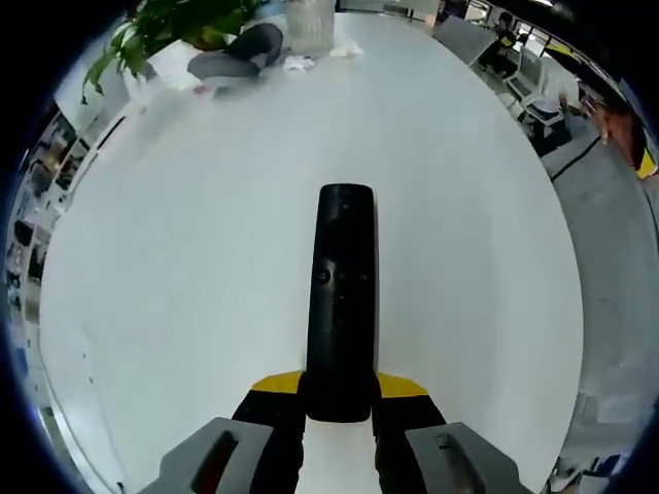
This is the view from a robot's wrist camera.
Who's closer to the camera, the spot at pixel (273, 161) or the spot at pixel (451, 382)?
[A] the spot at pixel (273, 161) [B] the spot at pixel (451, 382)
[B]
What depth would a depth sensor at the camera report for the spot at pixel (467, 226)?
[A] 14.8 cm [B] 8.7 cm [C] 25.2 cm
[A]
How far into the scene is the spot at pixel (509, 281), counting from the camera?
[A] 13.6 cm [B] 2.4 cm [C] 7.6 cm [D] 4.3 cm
[A]
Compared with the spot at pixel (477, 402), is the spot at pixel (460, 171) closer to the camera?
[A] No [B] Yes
[A]
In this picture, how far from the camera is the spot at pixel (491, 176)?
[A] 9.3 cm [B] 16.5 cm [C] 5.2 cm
[B]
